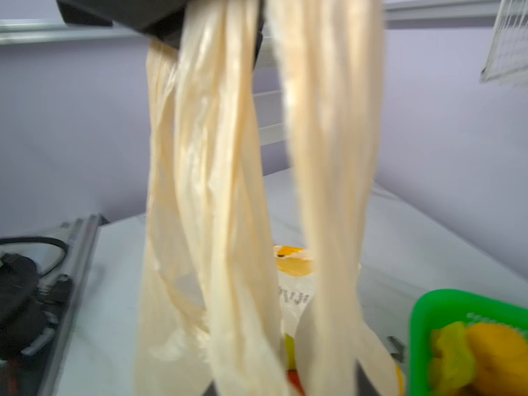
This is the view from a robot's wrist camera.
In the camera view, which side of the yellow fake fruit located at (510, 367), left or right, faces away from the gripper?
1. right
2. left
Answer:
1.
Measuring the yellow fake fruit located at (510, 367)'s sideways offset from the gripper along the camera's right-to-left axis, is it negative or positive?
1. positive
2. negative
Answer:
2.
